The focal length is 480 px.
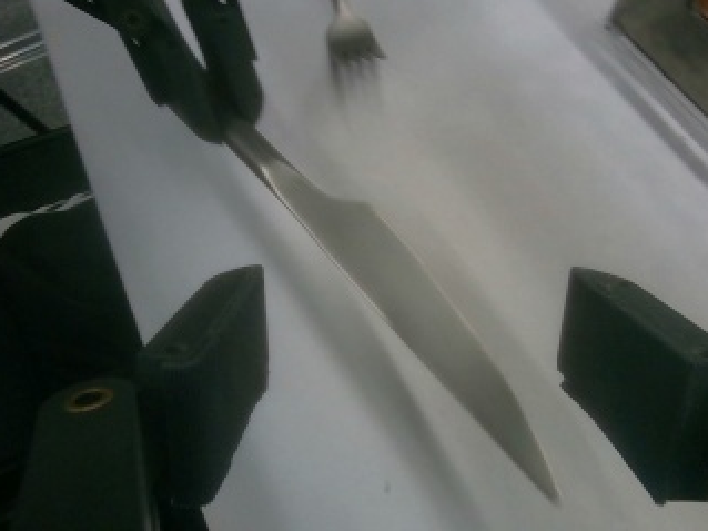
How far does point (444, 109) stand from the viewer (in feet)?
0.74

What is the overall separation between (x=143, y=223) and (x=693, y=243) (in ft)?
0.77

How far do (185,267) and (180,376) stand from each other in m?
0.15

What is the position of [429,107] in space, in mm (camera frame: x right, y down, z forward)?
(36, -75, 227)

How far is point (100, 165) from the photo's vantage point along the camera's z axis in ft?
0.74

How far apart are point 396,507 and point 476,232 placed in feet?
0.36

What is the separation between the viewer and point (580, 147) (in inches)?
8.42

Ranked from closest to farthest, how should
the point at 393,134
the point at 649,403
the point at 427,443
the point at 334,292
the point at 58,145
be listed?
1. the point at 649,403
2. the point at 427,443
3. the point at 334,292
4. the point at 393,134
5. the point at 58,145

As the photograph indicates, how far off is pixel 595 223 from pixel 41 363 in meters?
0.27

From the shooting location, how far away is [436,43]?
0.24 m

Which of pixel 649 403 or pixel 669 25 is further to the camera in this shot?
pixel 669 25

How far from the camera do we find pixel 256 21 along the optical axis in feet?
0.83

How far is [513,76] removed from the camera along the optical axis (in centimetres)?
23.0

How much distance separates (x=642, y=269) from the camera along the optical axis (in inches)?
7.54

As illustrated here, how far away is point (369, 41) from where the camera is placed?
242mm

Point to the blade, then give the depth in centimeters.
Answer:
(400, 298), 19.3 centimeters

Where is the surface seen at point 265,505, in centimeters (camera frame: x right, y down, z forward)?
(-3.1, 8.4, 17.0)

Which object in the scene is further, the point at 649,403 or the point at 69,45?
the point at 69,45
